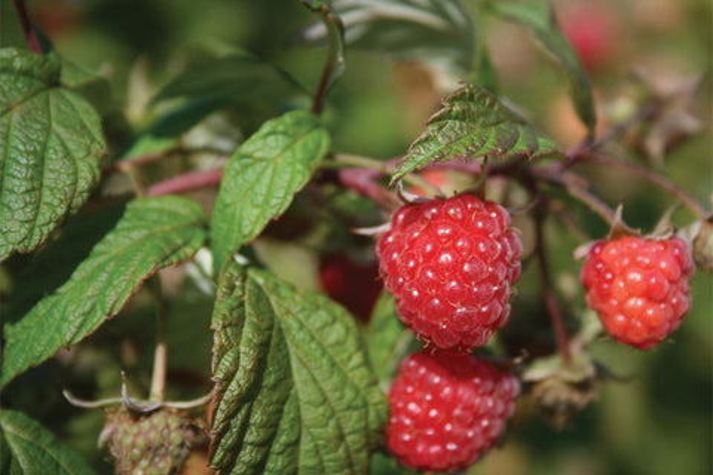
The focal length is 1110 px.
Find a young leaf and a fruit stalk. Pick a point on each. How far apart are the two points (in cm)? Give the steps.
Young leaf: at (474, 132), depth ~ 13.7 cm
Fruit stalk: at (548, 288), depth ~ 17.4 cm
Offset across the image ~ 2.6 cm
Depth offset = 17.4 - 13.7 = 3.7 cm
Straight-line distance = sqrt(offset across the image**2 + depth offset**2) = sqrt(2.6**2 + 3.7**2) = 4.5 cm
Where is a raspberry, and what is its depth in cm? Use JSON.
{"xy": [450, 269], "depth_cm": 14.3}
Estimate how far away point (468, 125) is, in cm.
13.7
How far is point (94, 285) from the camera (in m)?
0.15
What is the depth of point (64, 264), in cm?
15.0
